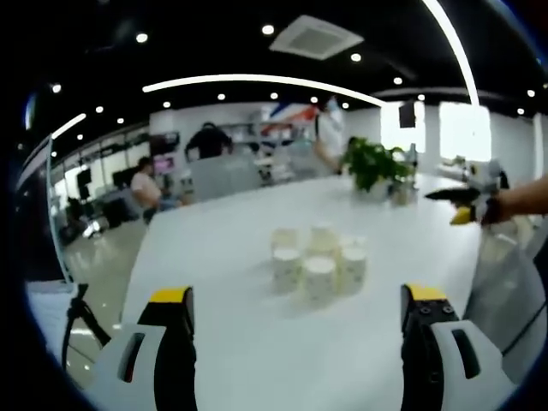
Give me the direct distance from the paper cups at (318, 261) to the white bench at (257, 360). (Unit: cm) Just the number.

20.4

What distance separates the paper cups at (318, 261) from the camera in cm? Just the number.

31.8

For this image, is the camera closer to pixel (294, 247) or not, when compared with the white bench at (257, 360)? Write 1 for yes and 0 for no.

0

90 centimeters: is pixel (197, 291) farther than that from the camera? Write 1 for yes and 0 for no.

0

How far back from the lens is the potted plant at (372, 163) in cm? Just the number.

72.6

